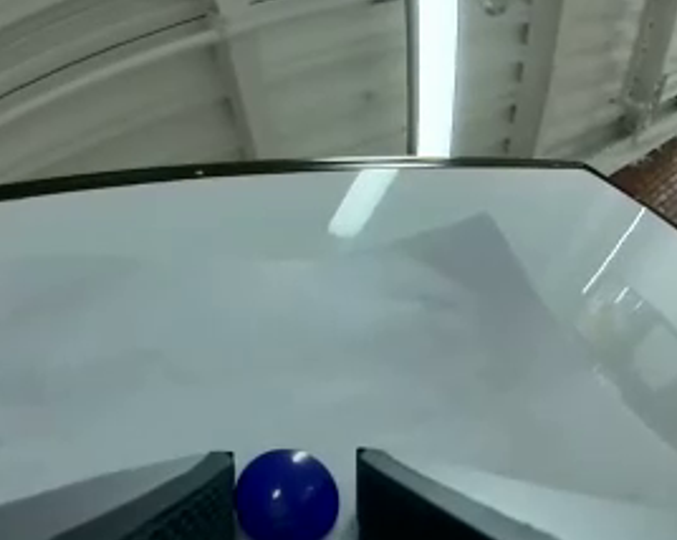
**Say the depth of point (157, 92).**
4.0 feet

**Next: depth of point (615, 44) minus depth of point (23, 150).**
3.4 feet

**Point (155, 109) is how far from the camera?**
4.1 feet

**How far does the camera sit from point (46, 140)?**
3.6 feet

